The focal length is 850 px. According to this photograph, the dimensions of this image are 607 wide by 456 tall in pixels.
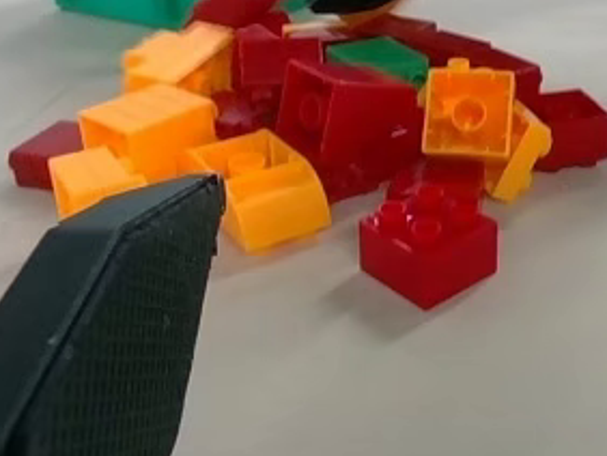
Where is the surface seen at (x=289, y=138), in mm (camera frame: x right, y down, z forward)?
(-5, -34, 324)

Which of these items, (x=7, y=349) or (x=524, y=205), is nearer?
(x=7, y=349)

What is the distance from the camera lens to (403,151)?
32.1cm

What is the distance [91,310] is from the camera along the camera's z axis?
0.235 feet

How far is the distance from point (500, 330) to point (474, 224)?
0.034 meters

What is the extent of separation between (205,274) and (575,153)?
0.252 metres

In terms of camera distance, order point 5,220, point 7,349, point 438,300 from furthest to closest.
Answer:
1. point 5,220
2. point 438,300
3. point 7,349

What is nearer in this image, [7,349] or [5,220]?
[7,349]

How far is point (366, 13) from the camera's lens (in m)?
0.382

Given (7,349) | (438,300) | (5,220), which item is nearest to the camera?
(7,349)

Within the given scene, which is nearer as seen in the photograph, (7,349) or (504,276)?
(7,349)

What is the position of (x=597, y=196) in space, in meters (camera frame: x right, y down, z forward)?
(0.110, -0.011, 0.307)

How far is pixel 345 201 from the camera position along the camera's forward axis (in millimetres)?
319

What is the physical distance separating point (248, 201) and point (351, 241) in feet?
0.123

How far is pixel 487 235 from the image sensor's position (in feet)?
0.861

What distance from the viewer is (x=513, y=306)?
25.6 cm

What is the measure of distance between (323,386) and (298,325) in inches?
1.10

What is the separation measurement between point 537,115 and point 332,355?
0.144 metres

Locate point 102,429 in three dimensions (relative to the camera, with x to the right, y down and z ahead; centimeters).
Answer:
(-1.6, 1.6, 7.3)

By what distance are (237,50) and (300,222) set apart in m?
0.090

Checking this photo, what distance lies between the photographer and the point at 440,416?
0.220 meters

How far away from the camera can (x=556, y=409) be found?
21.7 cm

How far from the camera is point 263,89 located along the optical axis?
13.47 inches
